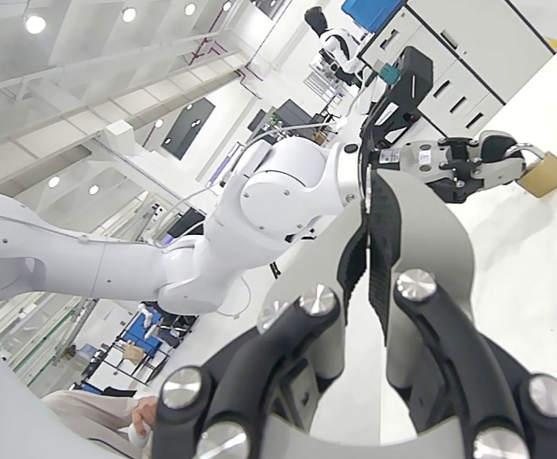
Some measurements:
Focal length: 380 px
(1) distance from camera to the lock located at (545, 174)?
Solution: 32.4 centimetres.
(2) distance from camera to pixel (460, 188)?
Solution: 32.8 centimetres.
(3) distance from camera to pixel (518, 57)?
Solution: 183.3 centimetres.
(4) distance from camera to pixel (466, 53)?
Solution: 193.8 centimetres.
